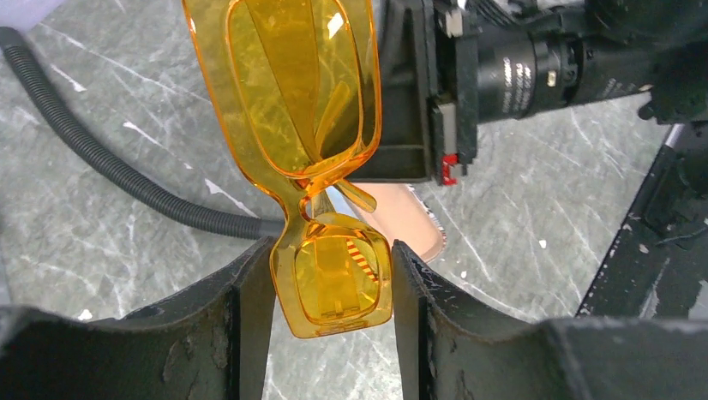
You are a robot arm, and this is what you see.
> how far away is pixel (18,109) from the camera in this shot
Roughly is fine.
40 centimetres
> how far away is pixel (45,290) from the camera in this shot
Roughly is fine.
37 centimetres
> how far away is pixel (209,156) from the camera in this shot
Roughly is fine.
42 centimetres
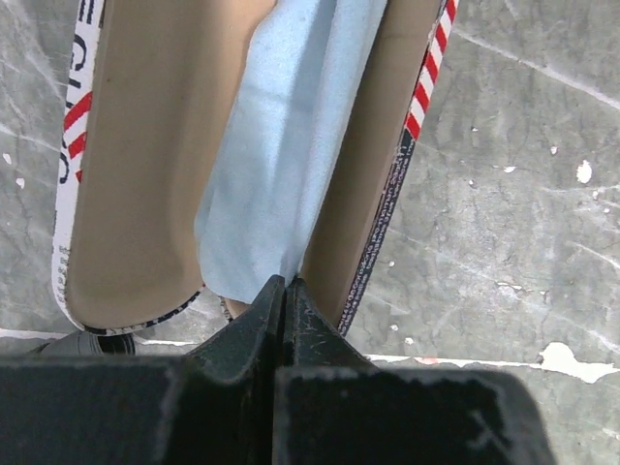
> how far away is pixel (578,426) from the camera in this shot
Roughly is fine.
19 centimetres
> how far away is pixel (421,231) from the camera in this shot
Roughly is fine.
17 centimetres
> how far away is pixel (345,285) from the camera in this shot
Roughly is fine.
14 centimetres
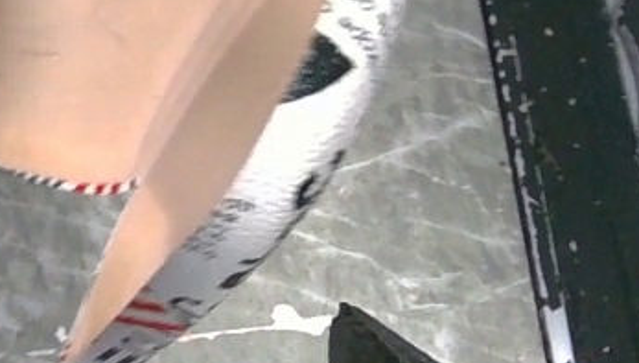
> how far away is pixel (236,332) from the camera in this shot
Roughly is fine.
43 centimetres
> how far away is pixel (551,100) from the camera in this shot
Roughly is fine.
46 centimetres
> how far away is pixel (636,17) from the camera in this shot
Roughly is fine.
47 centimetres
